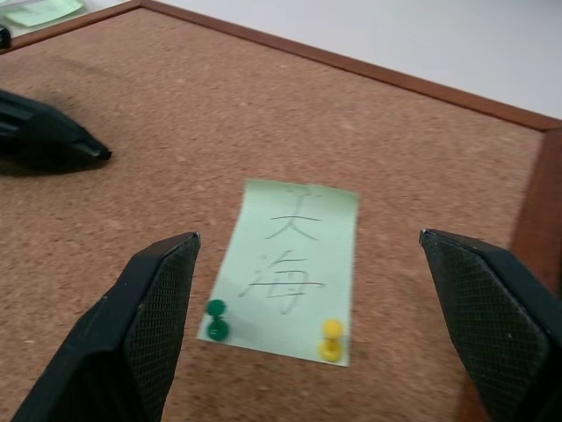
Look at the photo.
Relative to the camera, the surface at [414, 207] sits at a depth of 0.153 m.
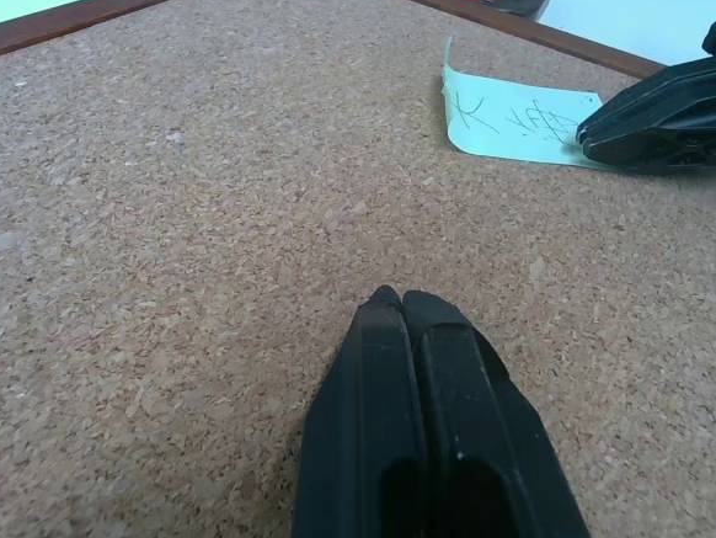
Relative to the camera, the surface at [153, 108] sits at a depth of 0.150 m.
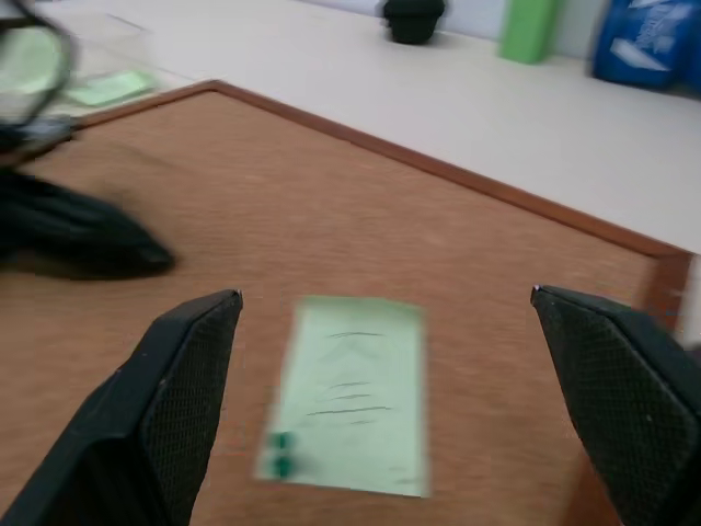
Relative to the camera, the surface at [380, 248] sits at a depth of 0.213 m.
